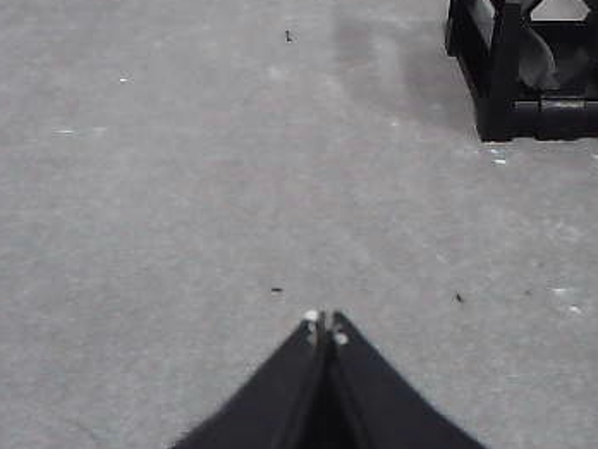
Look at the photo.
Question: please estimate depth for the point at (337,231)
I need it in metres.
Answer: Roughly 0.346 metres from the viewpoint.

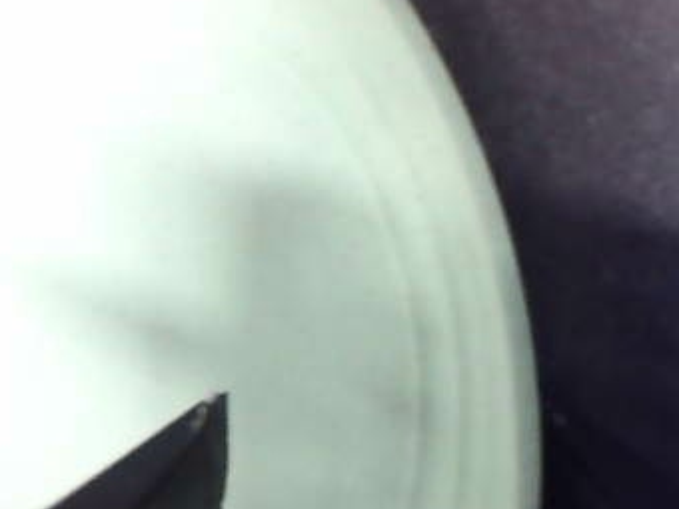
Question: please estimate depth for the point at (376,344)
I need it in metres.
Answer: Roughly 0.146 metres from the viewpoint.

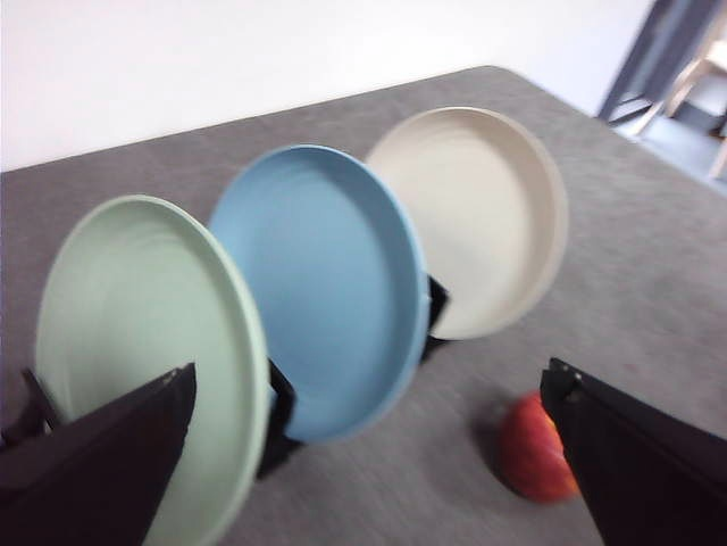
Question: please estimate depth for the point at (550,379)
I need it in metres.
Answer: Roughly 0.133 metres from the viewpoint.

